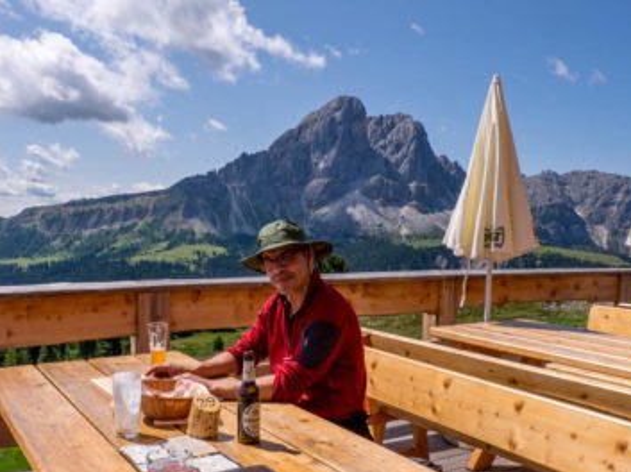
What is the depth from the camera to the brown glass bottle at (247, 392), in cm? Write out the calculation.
Edges: (249, 350), (249, 444)
Real size across the line of sight ≈ 29.7 cm
Size in the image = 444 - 350 = 94 px
Focal length ≈ 680 px
Distance from the camera = focal length · real size / size in the image = 680 · 29.7 / 94 = 214.9 cm
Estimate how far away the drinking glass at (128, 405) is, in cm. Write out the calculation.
Edges: (127, 370), (127, 439)
Real size across the line of sight ≈ 22.7 cm
Size in the image = 439 - 370 = 69 px
Distance from the camera = focal length · real size / size in the image = 680 · 22.7 / 69 = 223.7 cm
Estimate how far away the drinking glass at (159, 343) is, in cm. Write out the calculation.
Edges: (157, 321), (160, 365)
Real size across the line of sight ≈ 18.4 cm
Size in the image = √((160 - 157)² + (365 - 321)²) = 44 px
Distance from the camera = focal length · real size / size in the image = 680 · 18.4 / 44 = 284.4 cm
